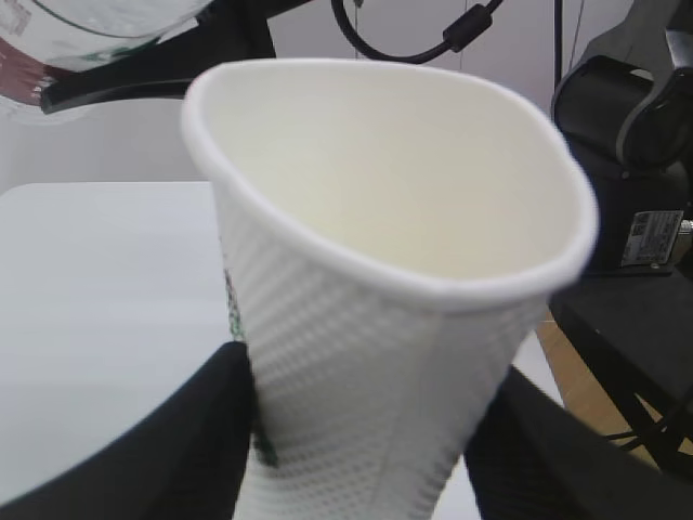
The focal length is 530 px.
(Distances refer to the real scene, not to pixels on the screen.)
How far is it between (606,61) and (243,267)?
41.4 cm

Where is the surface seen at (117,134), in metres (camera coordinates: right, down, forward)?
(-0.366, -0.172, 0.857)

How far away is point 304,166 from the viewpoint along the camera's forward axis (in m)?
0.121

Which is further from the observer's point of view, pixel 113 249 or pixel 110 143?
pixel 110 143

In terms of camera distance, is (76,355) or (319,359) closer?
(319,359)

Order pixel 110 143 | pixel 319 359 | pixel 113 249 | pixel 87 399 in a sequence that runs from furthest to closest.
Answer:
pixel 110 143
pixel 113 249
pixel 87 399
pixel 319 359

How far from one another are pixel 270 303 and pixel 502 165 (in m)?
0.057

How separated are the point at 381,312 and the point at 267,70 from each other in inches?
2.36

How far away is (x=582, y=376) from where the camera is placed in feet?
1.364

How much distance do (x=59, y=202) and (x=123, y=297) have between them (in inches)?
9.29

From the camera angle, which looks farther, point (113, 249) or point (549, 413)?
point (113, 249)

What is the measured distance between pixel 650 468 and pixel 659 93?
1.162 ft

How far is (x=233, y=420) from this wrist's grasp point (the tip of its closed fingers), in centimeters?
3.0

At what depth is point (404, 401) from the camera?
8.0 cm

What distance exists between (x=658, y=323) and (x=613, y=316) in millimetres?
33

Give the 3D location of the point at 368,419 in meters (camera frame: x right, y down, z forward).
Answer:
(0.003, 0.028, 0.084)

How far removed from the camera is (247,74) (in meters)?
0.102

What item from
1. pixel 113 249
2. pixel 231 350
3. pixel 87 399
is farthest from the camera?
pixel 113 249

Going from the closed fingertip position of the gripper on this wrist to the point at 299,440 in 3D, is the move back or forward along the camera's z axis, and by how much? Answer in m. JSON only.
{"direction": "back", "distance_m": 0.025}

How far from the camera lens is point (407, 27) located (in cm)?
152.1

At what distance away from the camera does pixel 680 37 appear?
35.2 cm

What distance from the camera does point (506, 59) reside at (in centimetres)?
148.3

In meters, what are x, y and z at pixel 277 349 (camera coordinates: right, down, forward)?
(-0.011, 0.017, 0.086)

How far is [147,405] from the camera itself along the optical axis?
384 mm

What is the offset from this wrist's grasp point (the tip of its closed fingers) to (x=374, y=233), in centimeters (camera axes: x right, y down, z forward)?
(0.5, -3.4, 1.2)

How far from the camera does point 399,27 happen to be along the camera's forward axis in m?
1.518

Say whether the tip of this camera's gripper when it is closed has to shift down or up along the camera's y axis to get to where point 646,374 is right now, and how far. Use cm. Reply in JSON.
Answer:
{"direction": "down", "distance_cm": 6.3}
